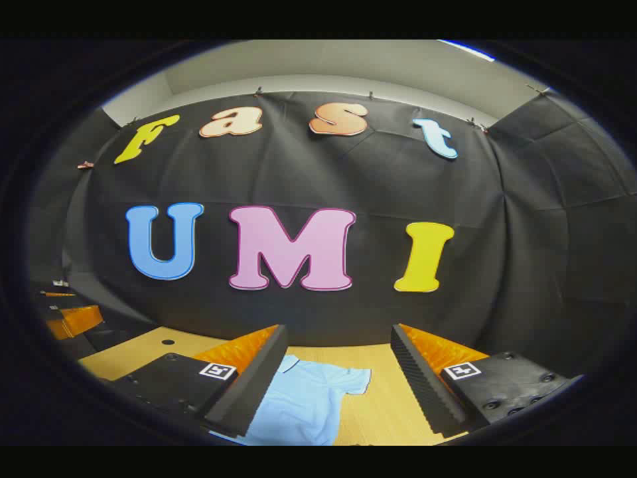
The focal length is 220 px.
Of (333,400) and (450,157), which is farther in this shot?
(450,157)

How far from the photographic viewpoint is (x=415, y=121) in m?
0.669

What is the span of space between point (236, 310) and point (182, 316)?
0.242m

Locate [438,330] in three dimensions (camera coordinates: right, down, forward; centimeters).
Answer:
(48.4, 42.5, 68.9)

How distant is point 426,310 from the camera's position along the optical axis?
678 millimetres

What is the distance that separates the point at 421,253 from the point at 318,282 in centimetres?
36.1

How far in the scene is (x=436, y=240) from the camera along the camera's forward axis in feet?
2.149

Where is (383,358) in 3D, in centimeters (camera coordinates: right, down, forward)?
(24.4, 52.9, 67.9)

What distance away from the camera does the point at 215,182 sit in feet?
2.100

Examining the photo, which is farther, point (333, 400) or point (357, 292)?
point (357, 292)

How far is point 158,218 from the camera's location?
564mm

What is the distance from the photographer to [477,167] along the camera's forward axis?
68.2 cm

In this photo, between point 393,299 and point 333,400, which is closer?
point 333,400

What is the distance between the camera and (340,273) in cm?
63.0

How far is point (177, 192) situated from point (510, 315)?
4.712ft

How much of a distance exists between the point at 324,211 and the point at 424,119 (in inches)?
25.42

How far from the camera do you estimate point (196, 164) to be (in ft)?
2.031

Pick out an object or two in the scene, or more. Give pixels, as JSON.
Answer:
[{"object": "table", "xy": [377, 405]}]
